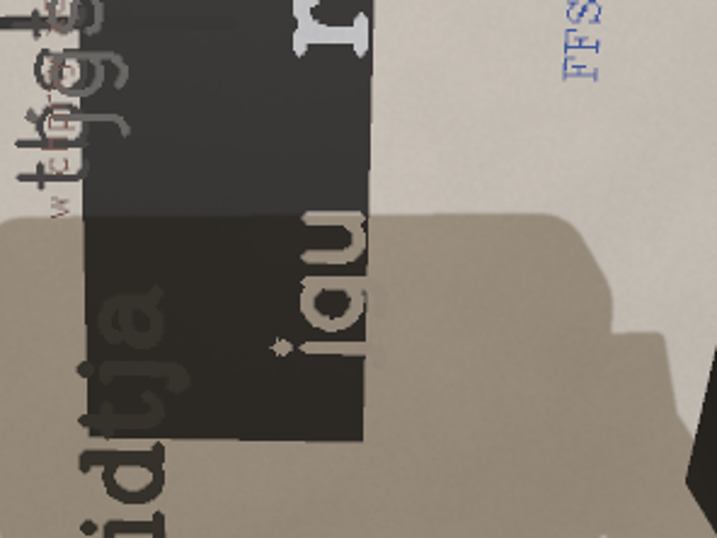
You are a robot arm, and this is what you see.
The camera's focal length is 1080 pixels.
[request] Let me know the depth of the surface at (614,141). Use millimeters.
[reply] 133
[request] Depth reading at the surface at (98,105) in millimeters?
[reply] 125
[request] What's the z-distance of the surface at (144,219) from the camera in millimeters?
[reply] 130
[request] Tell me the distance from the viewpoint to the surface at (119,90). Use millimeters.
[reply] 125
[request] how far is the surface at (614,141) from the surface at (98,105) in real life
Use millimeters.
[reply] 61
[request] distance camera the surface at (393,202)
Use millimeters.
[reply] 133
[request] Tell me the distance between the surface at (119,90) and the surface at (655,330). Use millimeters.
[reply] 71
